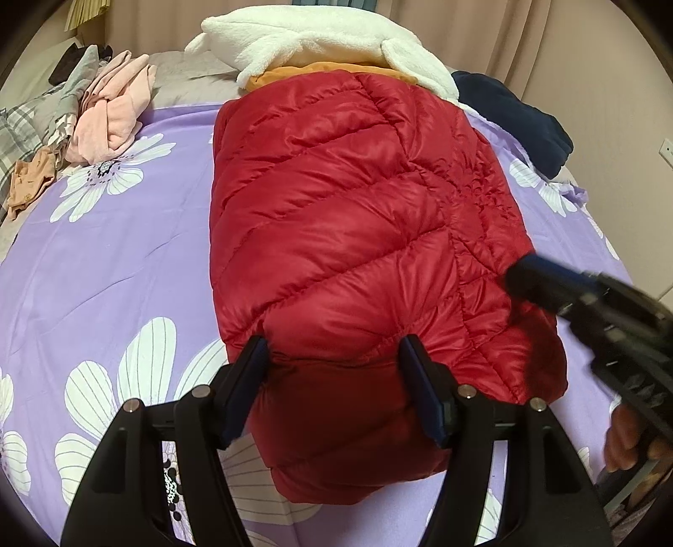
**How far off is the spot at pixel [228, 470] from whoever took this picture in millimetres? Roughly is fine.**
117

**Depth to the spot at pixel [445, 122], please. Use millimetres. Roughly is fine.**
133

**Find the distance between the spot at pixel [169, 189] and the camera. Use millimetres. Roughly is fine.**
260

